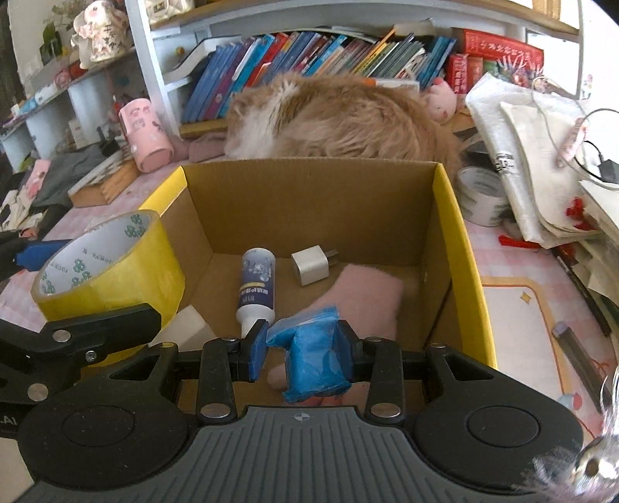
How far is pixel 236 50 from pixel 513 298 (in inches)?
26.92

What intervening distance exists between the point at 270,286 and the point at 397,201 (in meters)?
0.133

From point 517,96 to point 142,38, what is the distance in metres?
0.742

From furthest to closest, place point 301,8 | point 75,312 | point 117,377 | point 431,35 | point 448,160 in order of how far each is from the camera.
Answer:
point 301,8, point 431,35, point 448,160, point 75,312, point 117,377

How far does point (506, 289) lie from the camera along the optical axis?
24.3 cm

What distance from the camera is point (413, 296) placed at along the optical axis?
248mm

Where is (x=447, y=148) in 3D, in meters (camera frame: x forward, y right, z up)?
(0.310, 0.185, 0.137)

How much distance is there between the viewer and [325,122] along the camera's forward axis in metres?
0.322

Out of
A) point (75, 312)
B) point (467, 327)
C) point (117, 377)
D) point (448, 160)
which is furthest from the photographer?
point (448, 160)

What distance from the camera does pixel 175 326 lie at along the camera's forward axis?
21.2cm

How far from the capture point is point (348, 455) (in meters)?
0.044

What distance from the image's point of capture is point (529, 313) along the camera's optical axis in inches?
8.58

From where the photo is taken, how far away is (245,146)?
48.4 cm

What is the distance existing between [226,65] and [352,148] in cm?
46.3

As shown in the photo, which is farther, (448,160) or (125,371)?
(448,160)

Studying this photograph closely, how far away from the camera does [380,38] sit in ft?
1.471

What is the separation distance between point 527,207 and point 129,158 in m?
0.738

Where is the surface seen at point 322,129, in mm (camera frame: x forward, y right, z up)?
(314, 27, 149)

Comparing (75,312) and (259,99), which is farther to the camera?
(259,99)

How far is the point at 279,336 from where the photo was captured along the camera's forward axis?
12.1 centimetres

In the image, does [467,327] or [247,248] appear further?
[247,248]

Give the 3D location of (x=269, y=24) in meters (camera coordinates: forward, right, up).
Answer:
(0.582, -0.080, 0.619)

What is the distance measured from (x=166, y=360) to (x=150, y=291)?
0.154 feet
